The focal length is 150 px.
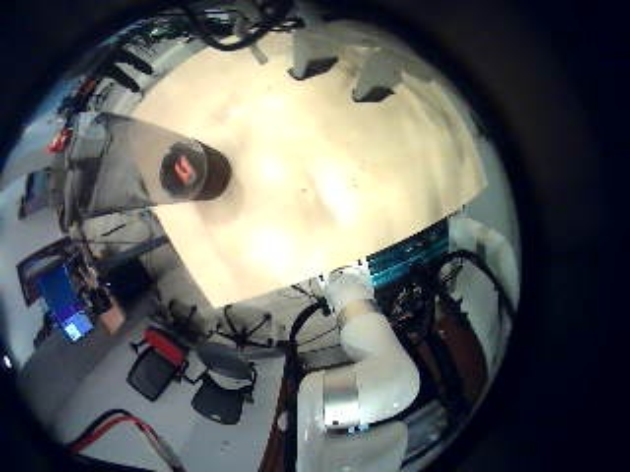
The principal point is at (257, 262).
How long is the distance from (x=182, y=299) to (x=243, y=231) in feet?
5.580

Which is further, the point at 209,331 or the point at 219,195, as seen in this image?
the point at 209,331

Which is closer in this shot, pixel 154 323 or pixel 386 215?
pixel 386 215

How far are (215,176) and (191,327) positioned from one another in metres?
2.088

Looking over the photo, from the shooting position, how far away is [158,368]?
120.6 centimetres

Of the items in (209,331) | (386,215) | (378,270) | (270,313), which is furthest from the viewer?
(209,331)

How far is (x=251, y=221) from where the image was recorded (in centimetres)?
31.5

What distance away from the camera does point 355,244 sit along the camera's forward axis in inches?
10.89

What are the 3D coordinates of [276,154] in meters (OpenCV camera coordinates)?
(0.039, -0.212, 0.249)

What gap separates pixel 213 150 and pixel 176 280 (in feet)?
5.414

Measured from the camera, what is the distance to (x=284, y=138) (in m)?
0.232

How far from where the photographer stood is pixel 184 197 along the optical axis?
20.9 centimetres

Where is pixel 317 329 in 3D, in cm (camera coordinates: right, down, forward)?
(63.7, 70.9, 137.9)

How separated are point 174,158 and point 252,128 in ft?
0.648

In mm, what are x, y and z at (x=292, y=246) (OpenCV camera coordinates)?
(78, -32, 314)

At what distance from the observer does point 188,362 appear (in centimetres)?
133.1

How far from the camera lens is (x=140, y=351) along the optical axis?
141.2 cm

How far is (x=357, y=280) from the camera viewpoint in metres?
0.321

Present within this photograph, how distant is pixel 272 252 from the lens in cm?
33.1

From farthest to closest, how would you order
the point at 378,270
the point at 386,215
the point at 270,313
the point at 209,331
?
1. the point at 209,331
2. the point at 270,313
3. the point at 378,270
4. the point at 386,215

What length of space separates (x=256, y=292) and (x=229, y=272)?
0.089 metres

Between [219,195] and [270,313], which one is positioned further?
[270,313]

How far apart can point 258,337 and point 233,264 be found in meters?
1.453
